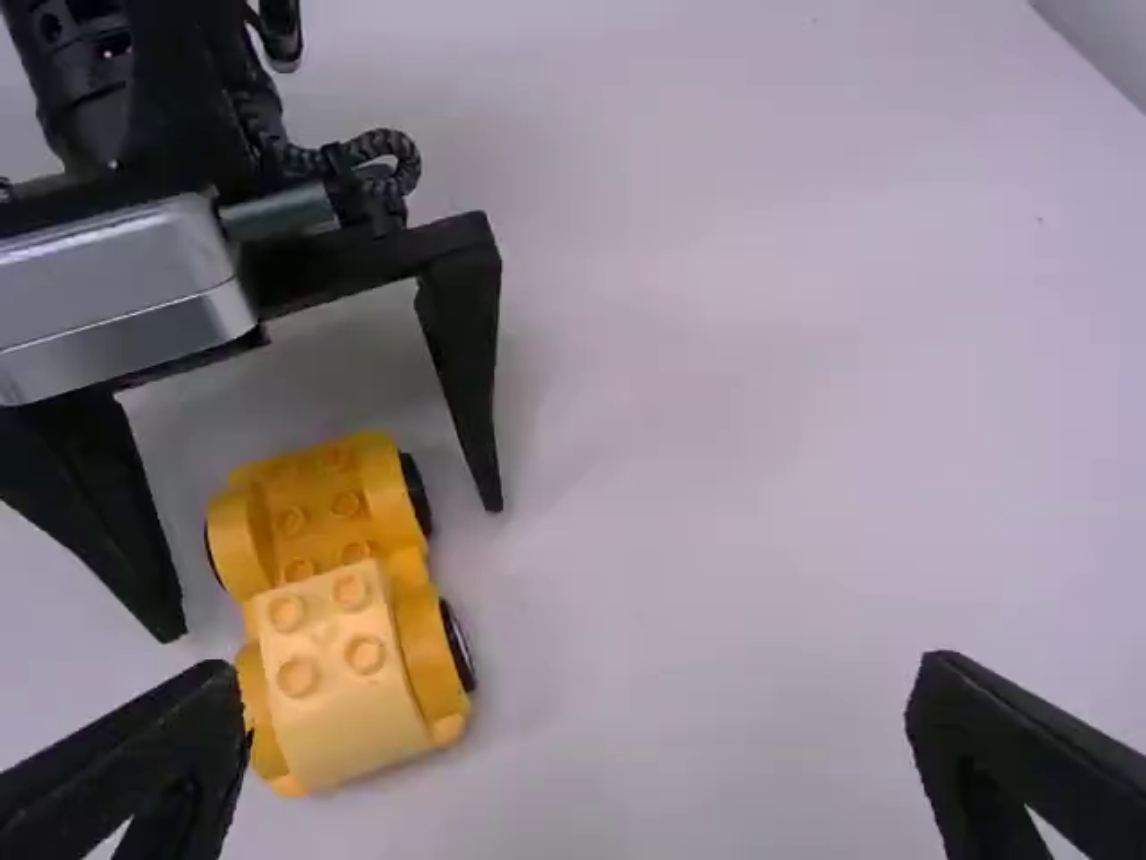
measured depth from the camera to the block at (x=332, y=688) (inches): 6.6
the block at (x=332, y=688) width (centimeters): 5.2
